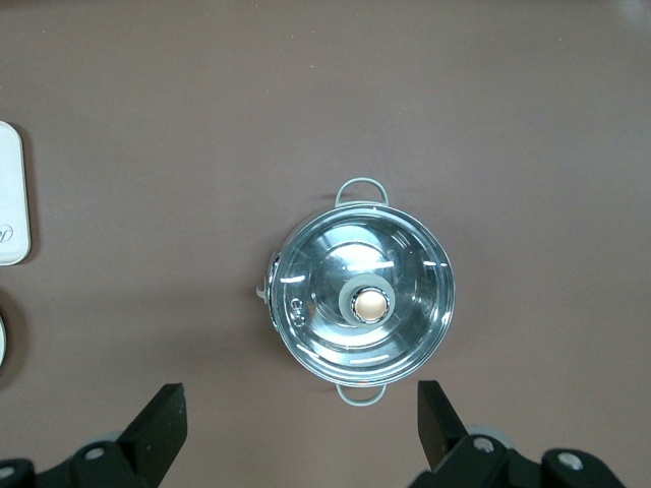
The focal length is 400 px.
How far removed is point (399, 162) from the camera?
0.640 m

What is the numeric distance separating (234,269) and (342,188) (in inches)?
8.47

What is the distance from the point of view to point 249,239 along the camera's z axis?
631 millimetres

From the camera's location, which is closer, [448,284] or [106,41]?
[448,284]

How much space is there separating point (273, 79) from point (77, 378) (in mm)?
570

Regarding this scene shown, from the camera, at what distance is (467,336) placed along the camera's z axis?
0.662 meters

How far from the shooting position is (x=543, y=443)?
68.0 cm

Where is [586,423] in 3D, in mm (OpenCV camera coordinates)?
(453, 312, 683)

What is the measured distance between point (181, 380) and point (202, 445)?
0.115 m

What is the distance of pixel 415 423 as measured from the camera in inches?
26.14

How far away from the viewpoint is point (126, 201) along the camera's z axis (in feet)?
2.020

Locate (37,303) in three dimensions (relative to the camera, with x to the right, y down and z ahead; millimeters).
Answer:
(-459, 91, 615)

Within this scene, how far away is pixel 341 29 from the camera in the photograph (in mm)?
623

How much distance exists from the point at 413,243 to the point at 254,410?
37.6 centimetres

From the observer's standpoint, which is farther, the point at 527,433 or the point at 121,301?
the point at 527,433

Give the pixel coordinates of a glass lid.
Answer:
(364,304)

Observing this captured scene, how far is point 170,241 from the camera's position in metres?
0.623

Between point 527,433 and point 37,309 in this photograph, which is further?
point 527,433
